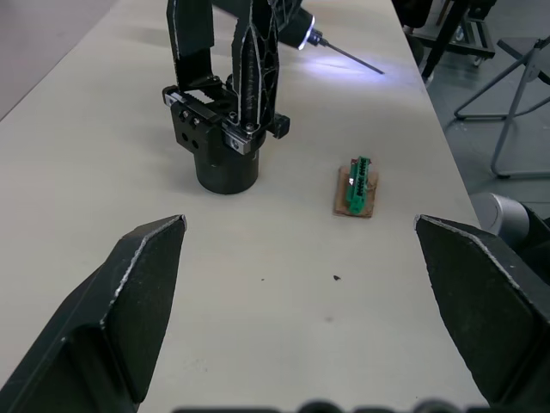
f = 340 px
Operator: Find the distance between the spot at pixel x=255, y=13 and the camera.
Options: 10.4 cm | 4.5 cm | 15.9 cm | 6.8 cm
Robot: 15.9 cm
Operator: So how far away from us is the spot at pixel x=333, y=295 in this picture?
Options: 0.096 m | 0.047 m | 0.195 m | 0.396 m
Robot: 0.195 m
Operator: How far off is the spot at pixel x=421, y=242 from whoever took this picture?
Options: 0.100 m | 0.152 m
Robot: 0.100 m
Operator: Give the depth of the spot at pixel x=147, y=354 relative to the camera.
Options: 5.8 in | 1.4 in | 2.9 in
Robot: 2.9 in
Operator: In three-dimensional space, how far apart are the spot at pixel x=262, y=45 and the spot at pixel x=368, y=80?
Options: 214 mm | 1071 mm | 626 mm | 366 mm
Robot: 214 mm
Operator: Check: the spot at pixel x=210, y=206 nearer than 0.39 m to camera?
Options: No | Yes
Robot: Yes
